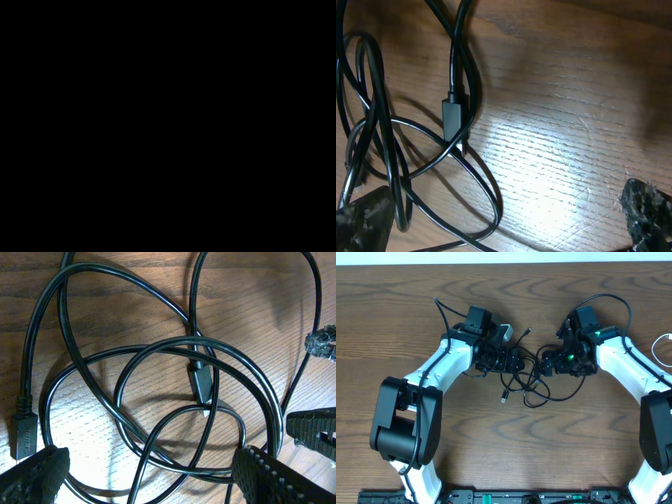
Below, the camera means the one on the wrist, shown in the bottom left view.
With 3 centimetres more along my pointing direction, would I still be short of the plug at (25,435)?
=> No.
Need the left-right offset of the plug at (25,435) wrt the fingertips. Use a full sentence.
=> With respect to the gripper tips, the lateral displacement of the plug at (25,435) is 6.1 centimetres left.
